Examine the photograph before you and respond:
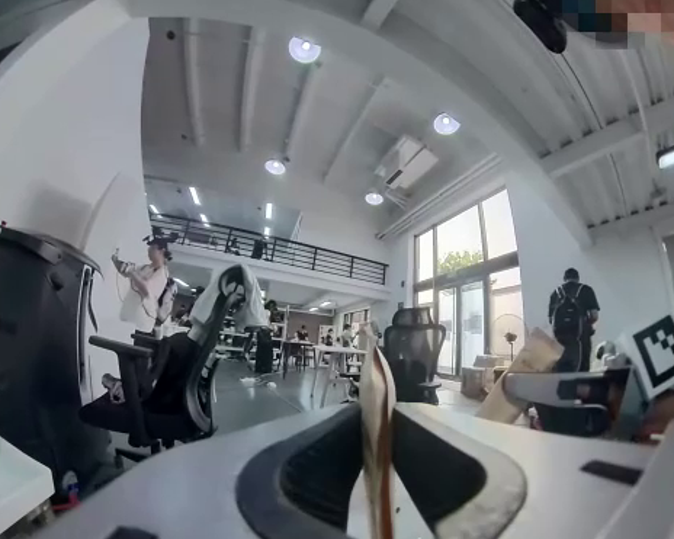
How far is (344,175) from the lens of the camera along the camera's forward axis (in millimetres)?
6261

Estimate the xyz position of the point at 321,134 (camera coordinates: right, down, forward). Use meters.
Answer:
(-0.469, -3.486, 5.309)

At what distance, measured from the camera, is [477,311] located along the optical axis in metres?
3.942

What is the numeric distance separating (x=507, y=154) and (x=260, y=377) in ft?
15.164

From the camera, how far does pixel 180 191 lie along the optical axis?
604.5 centimetres

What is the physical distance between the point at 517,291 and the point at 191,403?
15.099ft

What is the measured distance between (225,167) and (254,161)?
2.764 feet

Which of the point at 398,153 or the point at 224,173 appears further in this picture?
the point at 224,173

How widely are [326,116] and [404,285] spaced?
4717 millimetres

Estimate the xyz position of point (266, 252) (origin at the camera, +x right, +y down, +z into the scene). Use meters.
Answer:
(-1.940, -0.492, 6.035)

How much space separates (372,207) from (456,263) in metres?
3.460

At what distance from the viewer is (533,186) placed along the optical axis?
1521 mm

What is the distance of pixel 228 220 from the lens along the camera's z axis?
22.719ft

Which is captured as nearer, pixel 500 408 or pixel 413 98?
pixel 500 408

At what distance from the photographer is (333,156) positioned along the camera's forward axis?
231.13 inches

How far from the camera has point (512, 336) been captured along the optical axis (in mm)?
3008

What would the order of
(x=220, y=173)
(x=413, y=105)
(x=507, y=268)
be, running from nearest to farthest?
(x=507, y=268) < (x=413, y=105) < (x=220, y=173)

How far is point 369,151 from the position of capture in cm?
538.1

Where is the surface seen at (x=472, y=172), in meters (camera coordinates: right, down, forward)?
(2.761, -2.129, 3.904)

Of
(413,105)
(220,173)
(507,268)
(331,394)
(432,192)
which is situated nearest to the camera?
(331,394)

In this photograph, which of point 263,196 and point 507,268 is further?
point 263,196

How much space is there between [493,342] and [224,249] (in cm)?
678.5

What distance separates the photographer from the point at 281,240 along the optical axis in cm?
605.0
